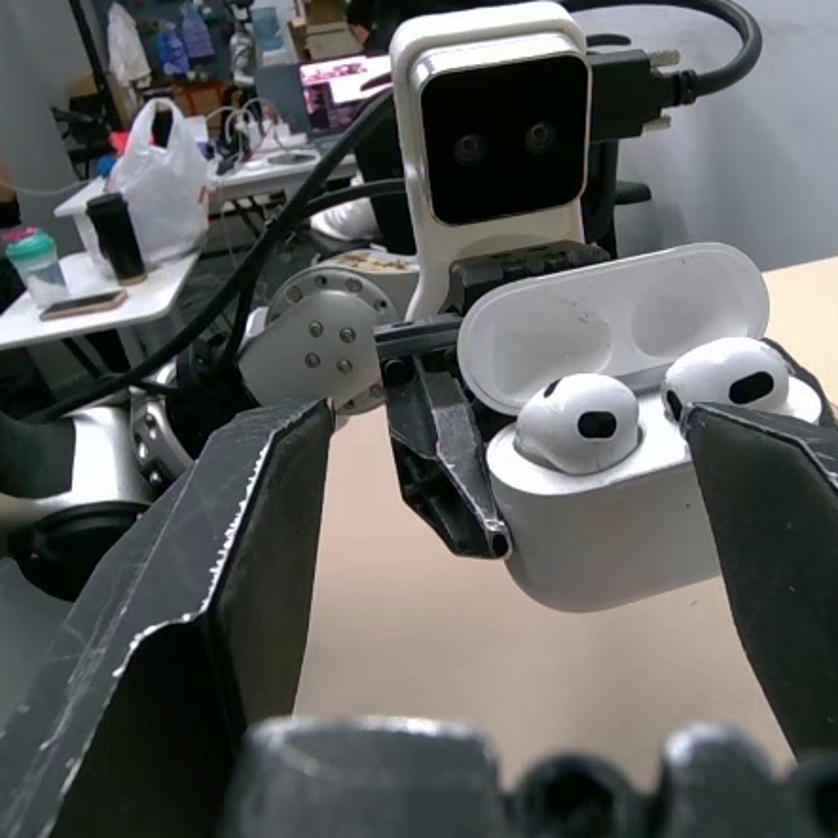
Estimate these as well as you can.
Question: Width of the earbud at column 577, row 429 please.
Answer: 1.9 cm

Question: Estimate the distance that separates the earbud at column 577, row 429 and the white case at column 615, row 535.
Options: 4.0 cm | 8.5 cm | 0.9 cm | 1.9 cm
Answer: 1.9 cm

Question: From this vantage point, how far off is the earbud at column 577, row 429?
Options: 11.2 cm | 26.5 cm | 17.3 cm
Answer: 11.2 cm

